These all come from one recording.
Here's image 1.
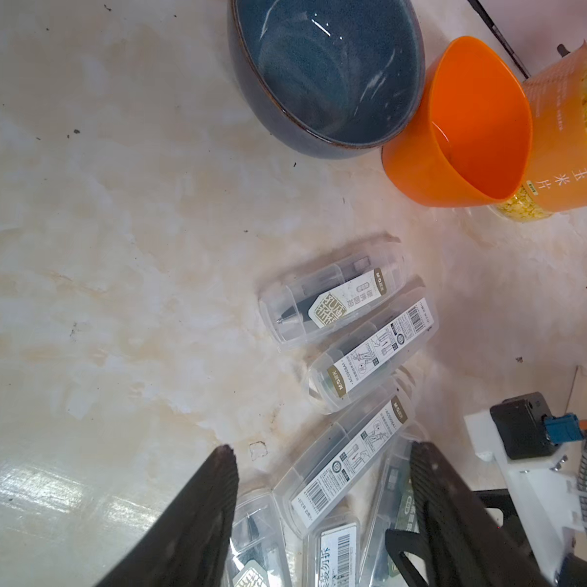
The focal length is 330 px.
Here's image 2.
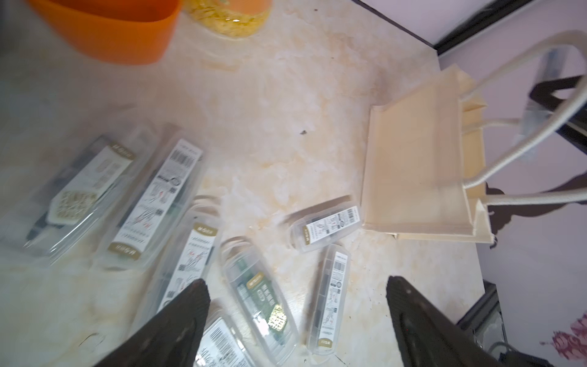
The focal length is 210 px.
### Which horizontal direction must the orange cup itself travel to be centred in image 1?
left

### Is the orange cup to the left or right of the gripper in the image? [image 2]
left

